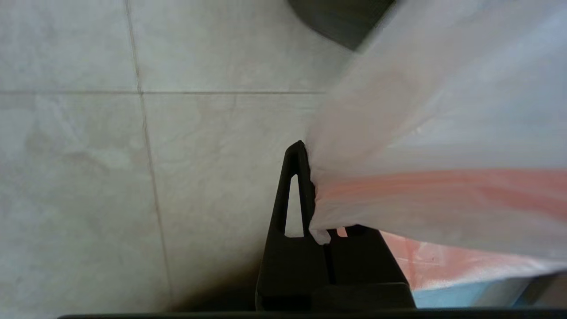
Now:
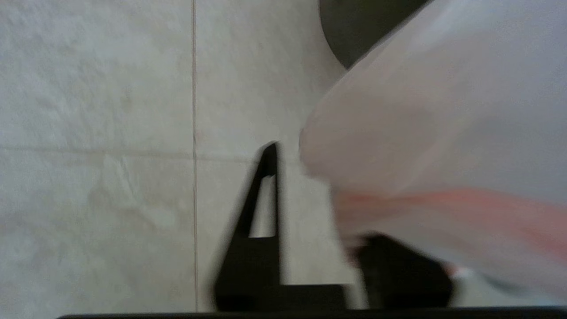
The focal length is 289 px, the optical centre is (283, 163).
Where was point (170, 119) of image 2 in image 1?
[107, 52]
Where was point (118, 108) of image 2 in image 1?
[41, 40]
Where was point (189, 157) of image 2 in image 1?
[134, 93]
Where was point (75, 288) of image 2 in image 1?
[29, 239]
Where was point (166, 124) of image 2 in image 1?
[103, 58]
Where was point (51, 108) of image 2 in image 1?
out of view
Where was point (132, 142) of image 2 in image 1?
[66, 79]
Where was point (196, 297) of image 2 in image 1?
[161, 233]
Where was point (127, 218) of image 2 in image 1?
[75, 163]
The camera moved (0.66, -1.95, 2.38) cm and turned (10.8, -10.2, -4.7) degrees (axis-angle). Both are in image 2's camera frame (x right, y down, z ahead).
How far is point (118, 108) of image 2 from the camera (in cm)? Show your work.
Match in image 1: (41, 40)
Lens distortion: small
With the camera's turn undone = (41, 40) rotated by (-10.8, 10.2, 4.7) degrees = (135, 96)
Shift in x = 135 - 118 = 17 px
Pixels from centre = 135 - 283 = -148 px
Depth = (focal length * move right - pixels from centre * move ahead) / shift = (289 * 0.66 - (-148) * 2.38) / 17 = (190.74 - (-352.24)) / 17 = 542.98 / 17 = 31.9 cm
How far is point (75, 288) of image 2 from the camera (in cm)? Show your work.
Match in image 1: (29, 239)
Lens distortion: small
With the camera's turn undone = (29, 239) rotated by (-10.8, 10.2, 4.7) degrees = (91, 268)
Shift in y = 268 - 288 = -20 px
Pixels from centre = 268 - 163 = 105 px
Depth = (focal length * move down - pixels from centre * move ahead) / shift = (289 * (-1.95) - 105 * 2.38) / (-20) = (-563.55 - 249.9) / (-20) = -813.45 / (-20) = 40.7 cm
